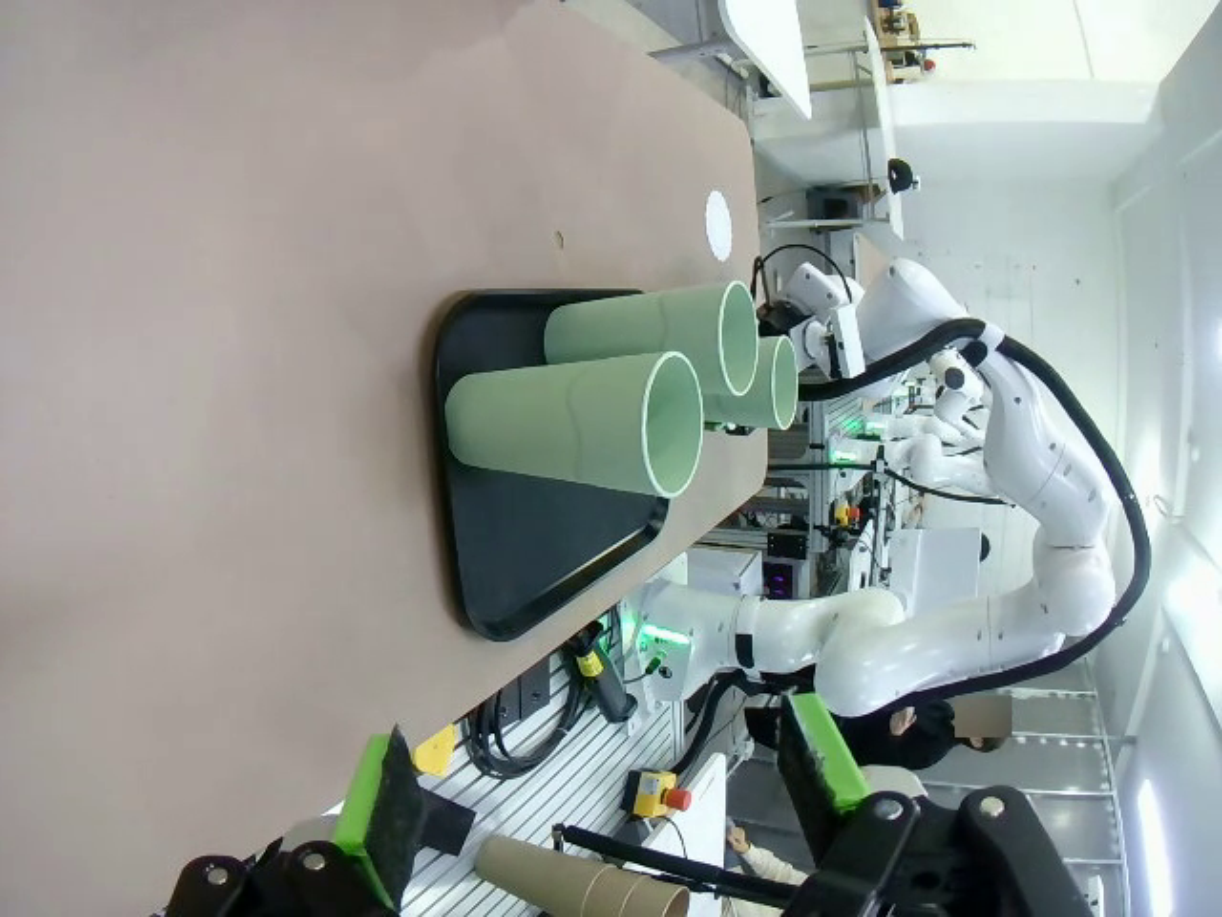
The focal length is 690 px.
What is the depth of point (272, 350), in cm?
33.8
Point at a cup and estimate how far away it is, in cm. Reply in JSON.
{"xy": [707, 323], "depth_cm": 47.1}
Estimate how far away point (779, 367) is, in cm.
59.4
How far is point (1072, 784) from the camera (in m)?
3.386
